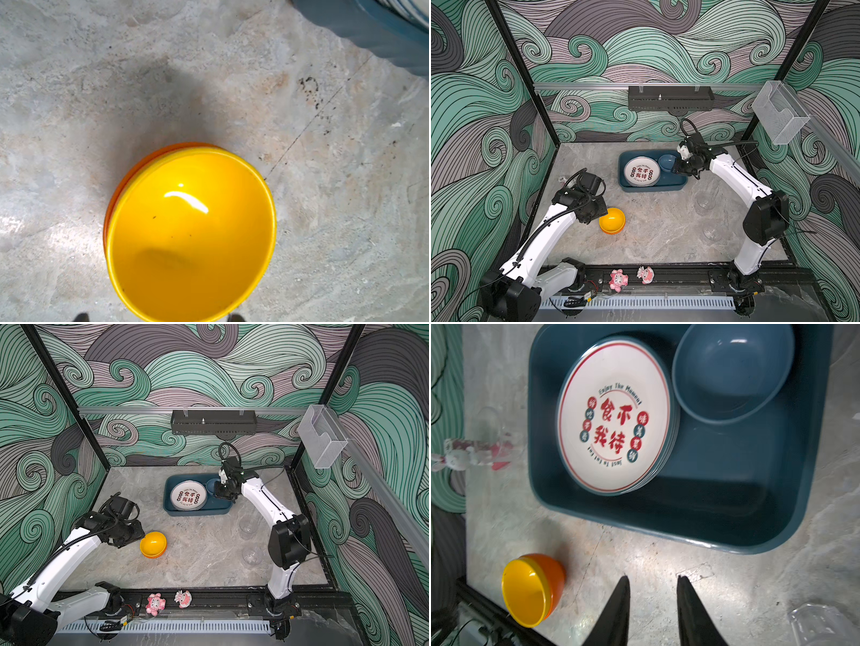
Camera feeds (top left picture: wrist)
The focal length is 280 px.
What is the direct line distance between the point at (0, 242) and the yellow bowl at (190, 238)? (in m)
0.147 metres
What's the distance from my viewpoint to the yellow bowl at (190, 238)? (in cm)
22.1 centimetres
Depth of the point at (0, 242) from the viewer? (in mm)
187 millimetres
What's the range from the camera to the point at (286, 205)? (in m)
0.286 metres
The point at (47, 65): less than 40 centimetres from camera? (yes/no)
Yes
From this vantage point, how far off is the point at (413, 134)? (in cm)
33.1 centimetres
